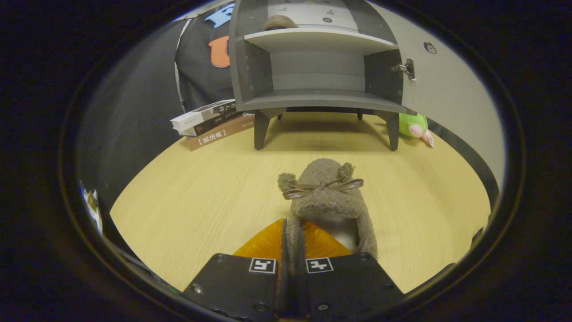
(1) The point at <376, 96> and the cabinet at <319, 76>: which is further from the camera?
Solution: The cabinet at <319, 76>
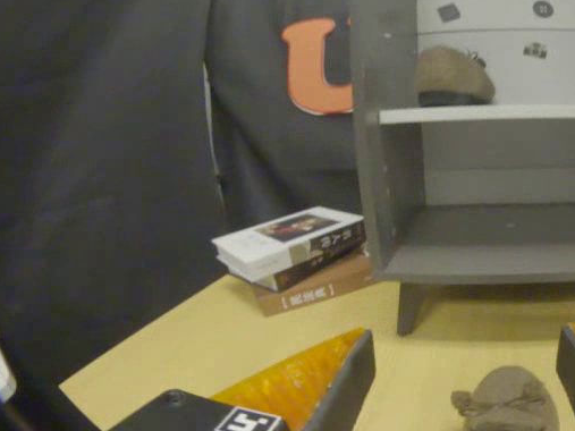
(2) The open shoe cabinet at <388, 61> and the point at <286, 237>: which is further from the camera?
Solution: The point at <286, 237>
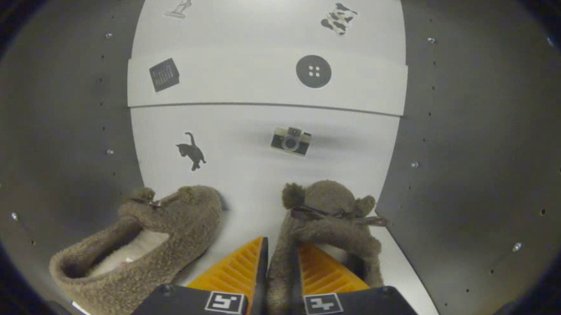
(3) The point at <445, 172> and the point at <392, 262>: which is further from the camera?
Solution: The point at <392, 262>
